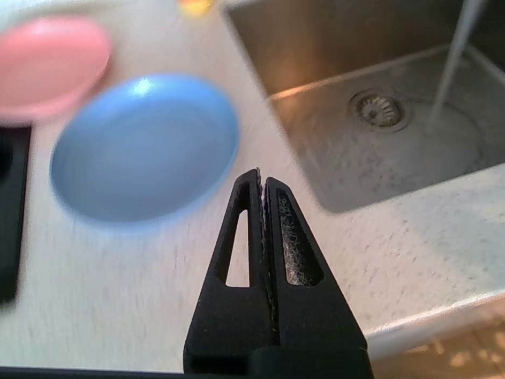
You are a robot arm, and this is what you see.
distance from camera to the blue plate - 0.39m
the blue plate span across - 0.20m
